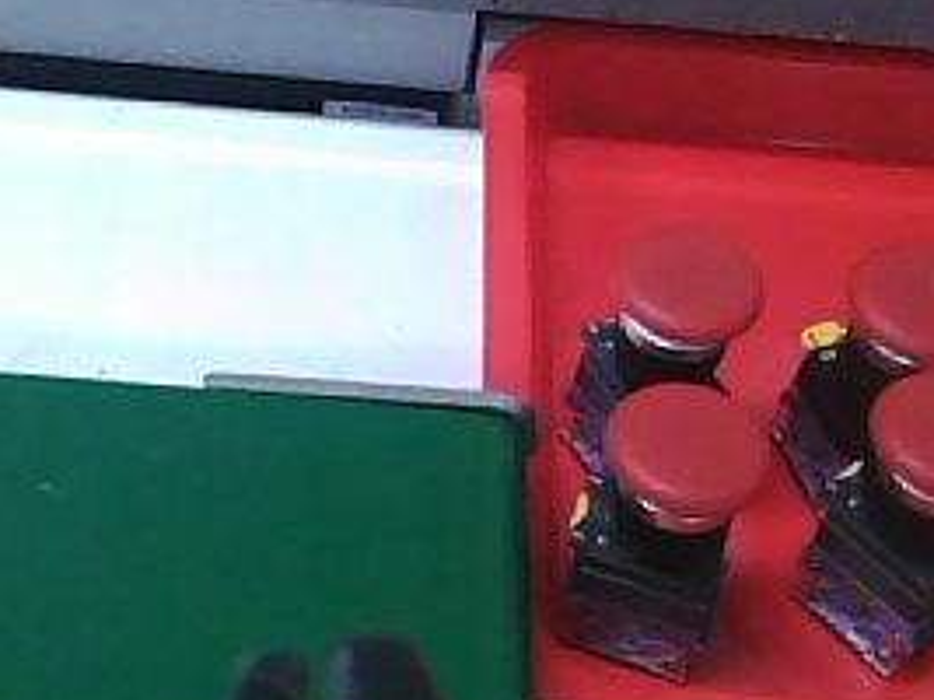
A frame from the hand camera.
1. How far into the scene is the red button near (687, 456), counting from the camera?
~39.0 cm
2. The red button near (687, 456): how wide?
~3.5 cm
